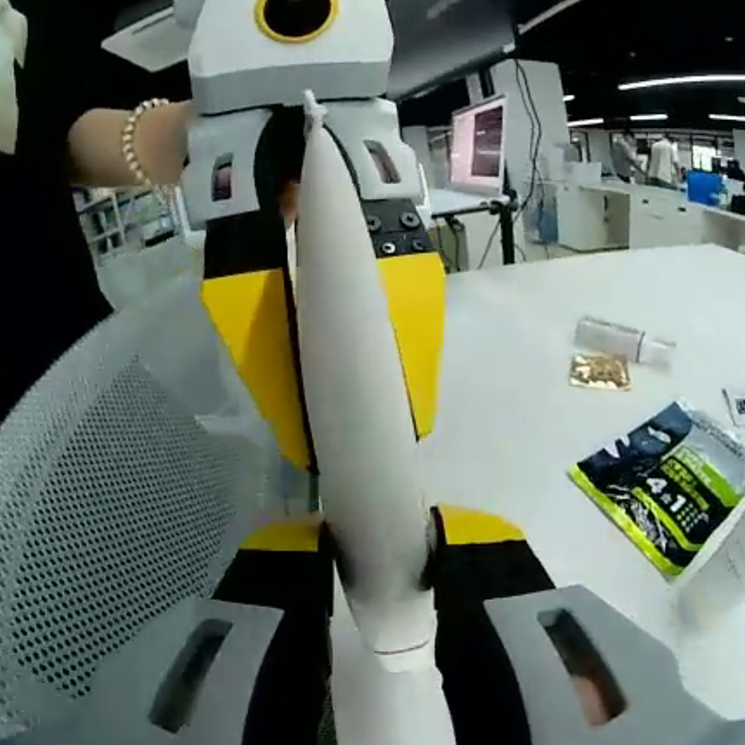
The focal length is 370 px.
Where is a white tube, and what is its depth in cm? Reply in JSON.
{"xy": [359, 409], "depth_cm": 7.1}
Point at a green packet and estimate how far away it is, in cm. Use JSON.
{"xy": [671, 479], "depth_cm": 18.8}
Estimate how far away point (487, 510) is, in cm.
21.8
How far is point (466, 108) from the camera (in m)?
0.80
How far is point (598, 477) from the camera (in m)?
0.22
